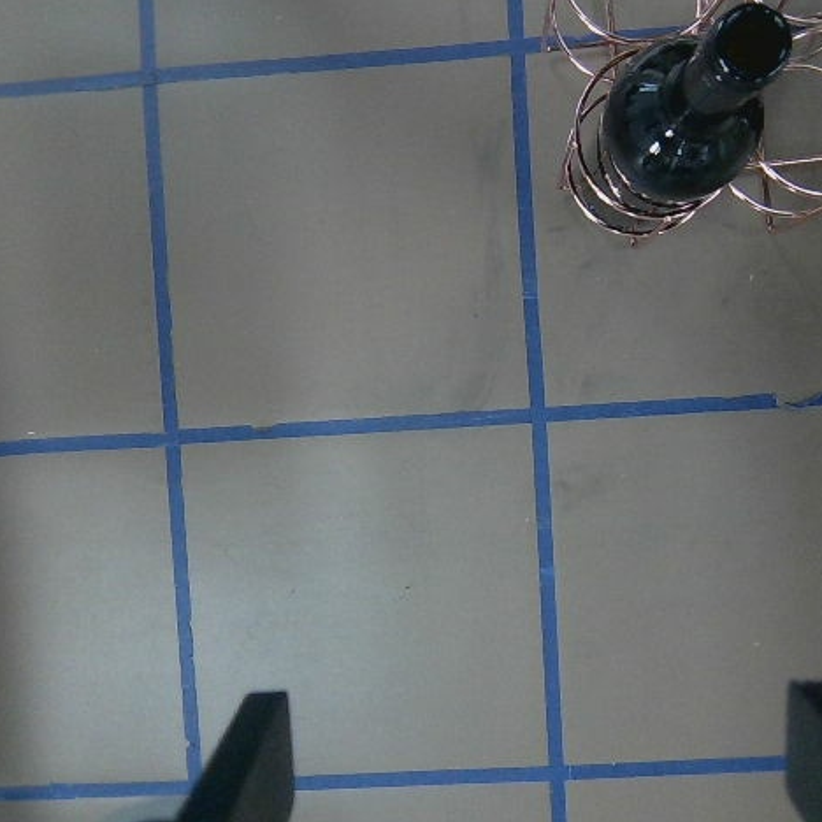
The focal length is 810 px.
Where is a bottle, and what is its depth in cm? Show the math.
Position in the image: (685, 115)
Opposite edges: (623, 75), (762, 123)
Size in pixels = √((762 - 623)² + (123 - 75)²) = 147 px
Actual size ≈ 6.6 cm
Depth = focal length · actual size / size in pixels = 810 · 6.6 / 147 = 36.4 cm
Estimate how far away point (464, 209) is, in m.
0.529
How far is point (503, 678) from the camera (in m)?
0.541
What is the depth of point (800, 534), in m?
0.529
